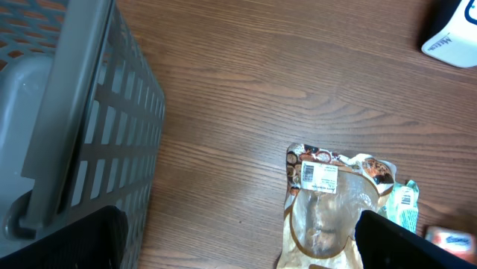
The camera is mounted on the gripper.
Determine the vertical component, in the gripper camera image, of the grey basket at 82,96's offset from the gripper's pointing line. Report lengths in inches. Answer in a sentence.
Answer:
In tool coordinates, the vertical delta from the gripper's pointing axis to the grey basket is 1.6 inches up.
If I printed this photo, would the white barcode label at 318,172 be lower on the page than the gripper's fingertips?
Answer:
No.
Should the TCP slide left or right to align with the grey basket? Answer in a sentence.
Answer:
The side of the gripper that the grey basket is on is the left.
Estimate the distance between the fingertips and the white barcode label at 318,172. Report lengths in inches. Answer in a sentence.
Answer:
Measured from the fingertips, the white barcode label at 318,172 is 10.6 inches away.
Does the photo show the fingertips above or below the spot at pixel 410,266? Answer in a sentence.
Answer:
In the photo, the fingertips are above the spot at pixel 410,266.
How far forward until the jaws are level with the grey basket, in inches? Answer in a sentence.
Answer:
The along-axis distance from the fingertips to the grey basket works out to 1.3 inches.
